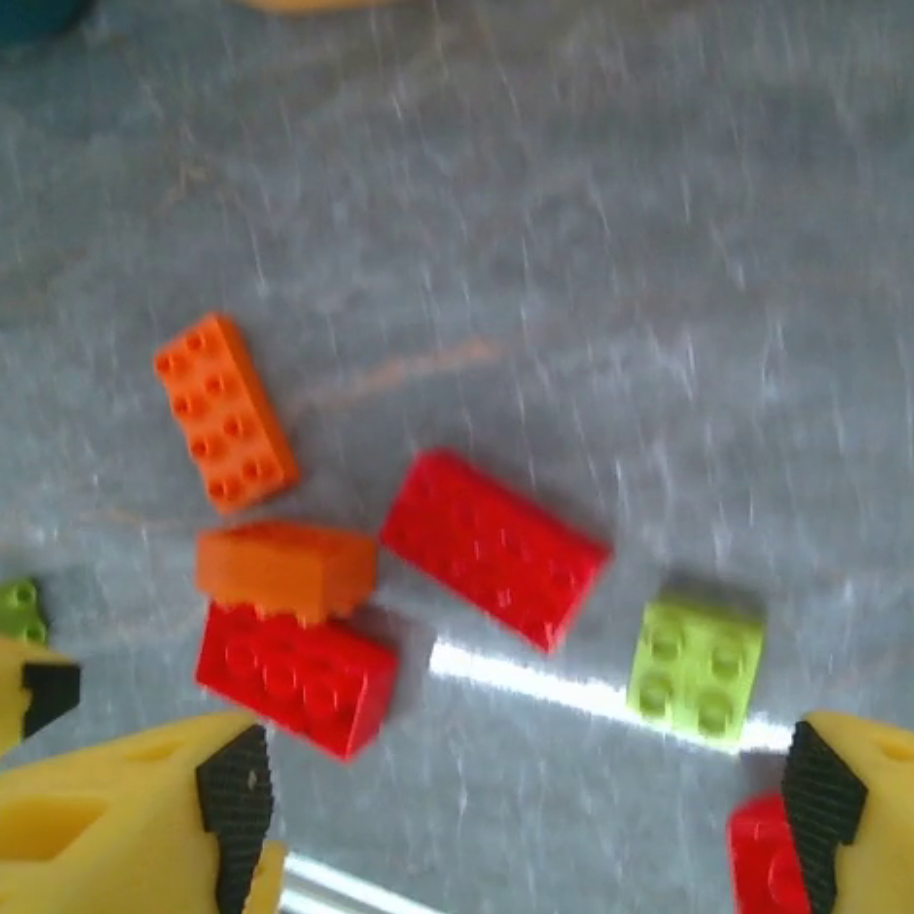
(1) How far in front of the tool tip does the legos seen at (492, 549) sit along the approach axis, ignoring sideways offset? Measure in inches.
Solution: 4.6
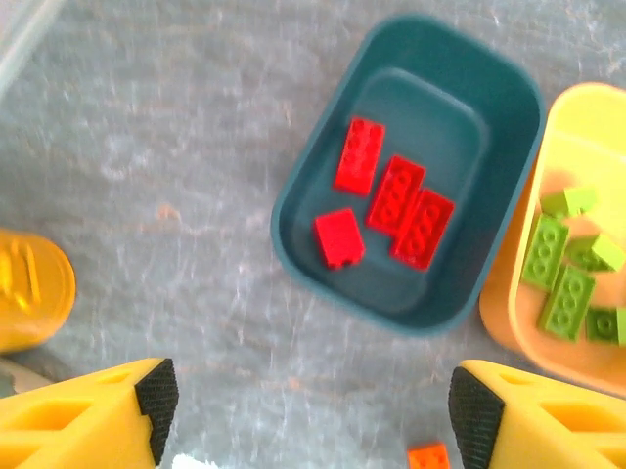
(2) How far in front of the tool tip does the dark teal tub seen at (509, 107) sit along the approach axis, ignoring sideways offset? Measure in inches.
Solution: 11.5
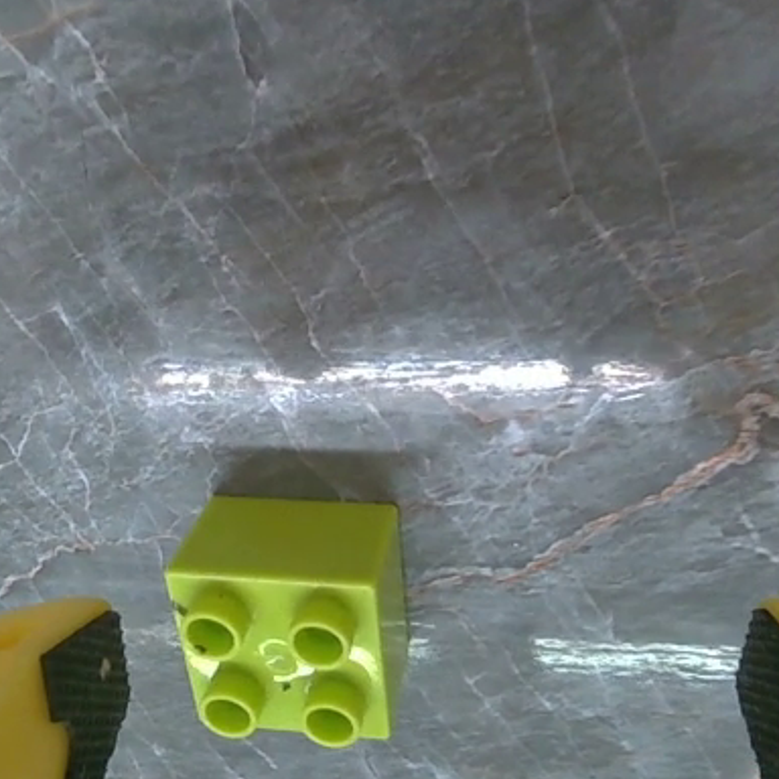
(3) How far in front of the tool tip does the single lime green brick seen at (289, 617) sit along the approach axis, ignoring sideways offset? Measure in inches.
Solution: 0.6
